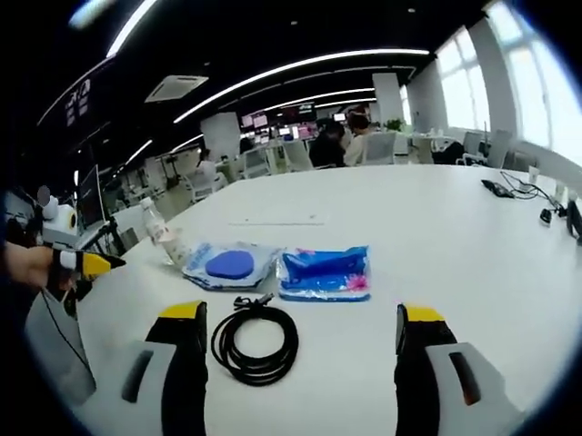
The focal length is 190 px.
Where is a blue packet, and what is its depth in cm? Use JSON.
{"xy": [312, 276], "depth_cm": 27.7}
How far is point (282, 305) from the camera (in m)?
0.249
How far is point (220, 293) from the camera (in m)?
0.290
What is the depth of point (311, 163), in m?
2.031
